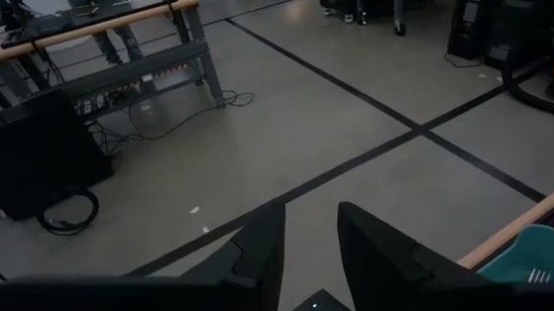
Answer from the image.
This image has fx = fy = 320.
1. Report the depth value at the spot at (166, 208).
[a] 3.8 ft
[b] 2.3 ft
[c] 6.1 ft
[c] 6.1 ft
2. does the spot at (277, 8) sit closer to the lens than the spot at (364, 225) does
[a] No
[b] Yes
[a] No
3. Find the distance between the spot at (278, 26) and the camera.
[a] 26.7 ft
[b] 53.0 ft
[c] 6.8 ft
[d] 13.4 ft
[d] 13.4 ft
